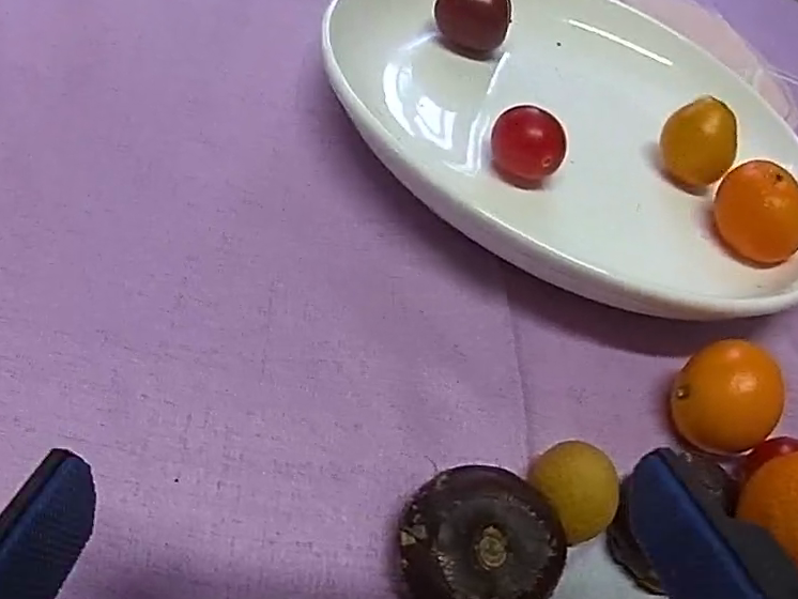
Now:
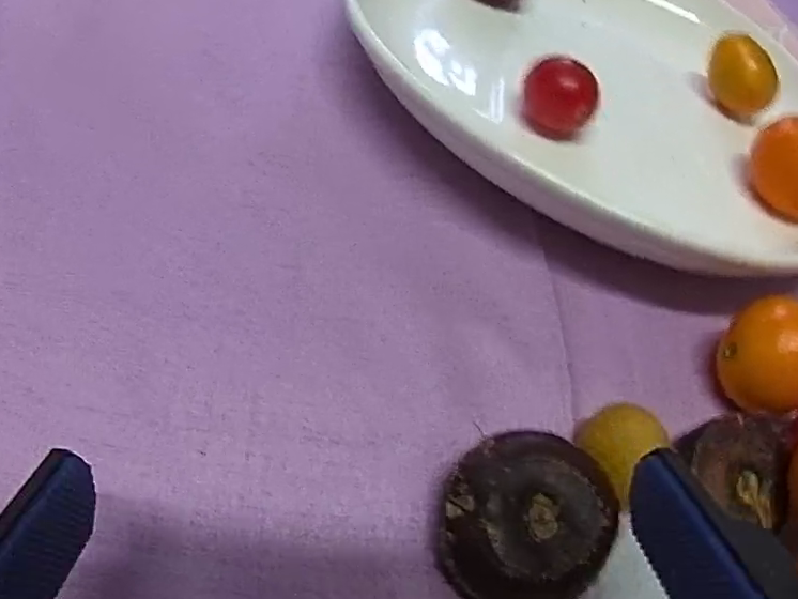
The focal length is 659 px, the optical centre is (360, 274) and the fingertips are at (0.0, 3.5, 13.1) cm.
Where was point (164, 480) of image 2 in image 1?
[141, 505]
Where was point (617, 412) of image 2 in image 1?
[569, 449]
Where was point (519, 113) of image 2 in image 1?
[488, 162]
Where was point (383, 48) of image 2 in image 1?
[356, 99]
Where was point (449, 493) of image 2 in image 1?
[404, 524]
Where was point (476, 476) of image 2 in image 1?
[429, 508]
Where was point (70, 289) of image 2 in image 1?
[57, 324]
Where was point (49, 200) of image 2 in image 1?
[39, 237]
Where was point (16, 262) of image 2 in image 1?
[6, 296]
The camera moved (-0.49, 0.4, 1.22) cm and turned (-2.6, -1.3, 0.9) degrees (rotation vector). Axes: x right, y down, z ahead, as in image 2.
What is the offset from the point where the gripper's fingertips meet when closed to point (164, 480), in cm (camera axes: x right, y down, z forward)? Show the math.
Match in image 1: (141, 505)
Lens distortion: too large to triangulate
Estimated depth: about 14.5 cm
Right of the camera: about -4.6 cm
Down from the camera: about 4.9 cm
Offset = (right, down, depth) - fingertips = (-4.6, 4.9, 14.5) - (0.0, 3.5, 13.1) = (-4.6, 1.4, 1.4) cm
Would closing now pinch that exact spot? maybe
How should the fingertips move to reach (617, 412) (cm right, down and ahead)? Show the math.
Match in image 1: (569, 449)
Lens distortion: too large to triangulate
Estimated depth: about 15.7 cm
Right of the camera: about 6.6 cm
Down from the camera: about 3.5 cm
Offset = (right, down, depth) - fingertips = (6.6, 3.5, 15.7) - (0.0, 3.5, 13.1) = (6.6, 0.0, 2.6) cm
Would closing now pinch that exact spot? no
